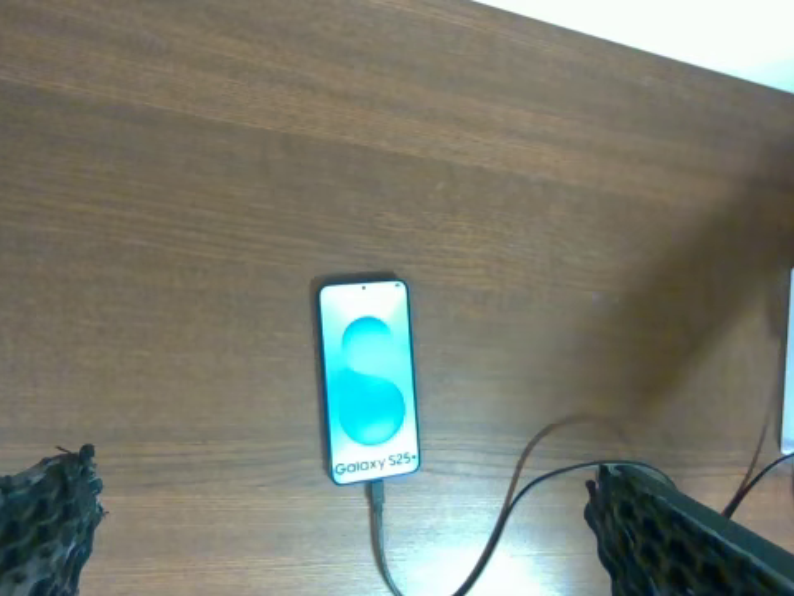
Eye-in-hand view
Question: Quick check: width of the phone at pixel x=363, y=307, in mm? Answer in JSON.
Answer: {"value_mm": 75}

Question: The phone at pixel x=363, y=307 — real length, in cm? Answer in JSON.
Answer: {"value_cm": 15.7}

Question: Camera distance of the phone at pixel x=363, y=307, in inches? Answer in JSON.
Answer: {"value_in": 16.8}

